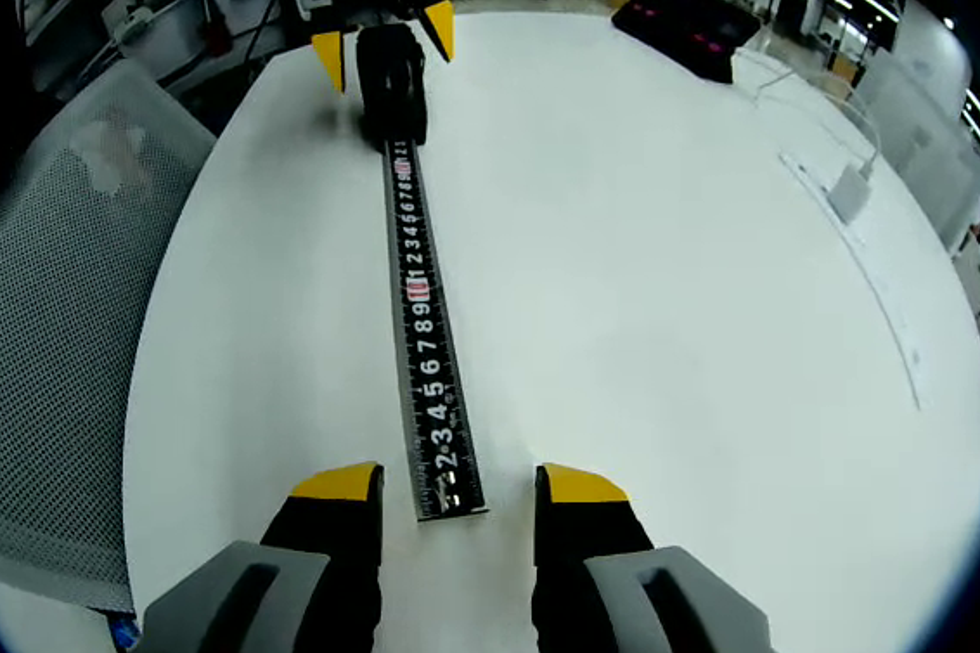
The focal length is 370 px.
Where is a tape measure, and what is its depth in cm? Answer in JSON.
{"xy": [433, 411], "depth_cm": 14.4}
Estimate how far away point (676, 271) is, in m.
0.182
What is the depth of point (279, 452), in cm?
14.5
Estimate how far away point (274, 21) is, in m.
0.935
